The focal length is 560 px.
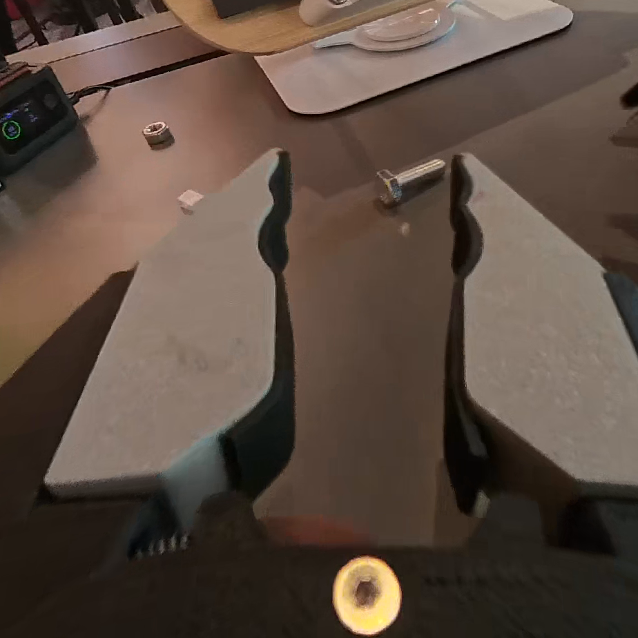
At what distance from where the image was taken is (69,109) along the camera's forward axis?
0.41 meters

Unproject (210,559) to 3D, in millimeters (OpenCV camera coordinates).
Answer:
(-10, 21, 59)

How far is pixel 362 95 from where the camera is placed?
350 mm

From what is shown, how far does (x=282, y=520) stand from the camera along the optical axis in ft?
0.63

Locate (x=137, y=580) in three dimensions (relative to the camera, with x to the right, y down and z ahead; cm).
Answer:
(-1.6, 2.2, 5.9)

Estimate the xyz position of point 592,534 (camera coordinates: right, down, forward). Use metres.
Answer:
(0.030, 0.022, 0.063)

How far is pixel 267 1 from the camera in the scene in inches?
9.93

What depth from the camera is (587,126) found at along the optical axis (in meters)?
0.28

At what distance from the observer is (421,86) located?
0.35 m

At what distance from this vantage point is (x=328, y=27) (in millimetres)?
266

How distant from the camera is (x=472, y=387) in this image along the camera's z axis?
75 mm

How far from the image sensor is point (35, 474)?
72 mm
